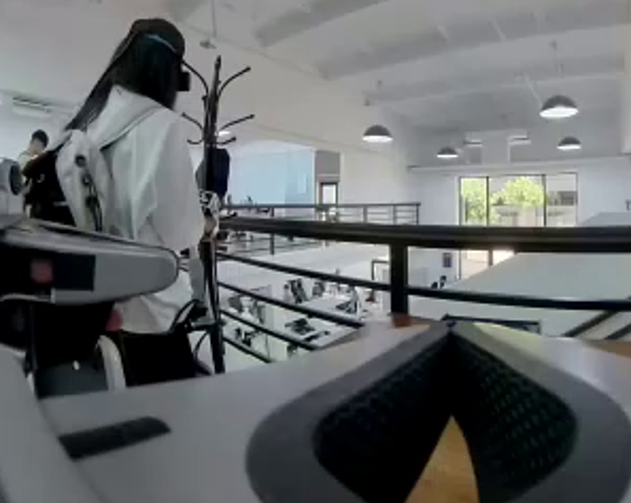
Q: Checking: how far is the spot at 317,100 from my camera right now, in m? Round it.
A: 6.1 metres
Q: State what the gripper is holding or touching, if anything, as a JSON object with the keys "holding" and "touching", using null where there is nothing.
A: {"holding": null, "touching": null}
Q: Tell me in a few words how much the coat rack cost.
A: Can't tell from the photo.
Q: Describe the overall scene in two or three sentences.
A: A person with long dark hair, a loose white top and a backpack stands beside a dark coat rack on the upper level of a bright, open indoor space. Dark railings overlook a lower floor with desks, and dome-shaped lamps hang from a white ceiling. Grey and black equipment fills the foreground, and greenery shows through a far window.
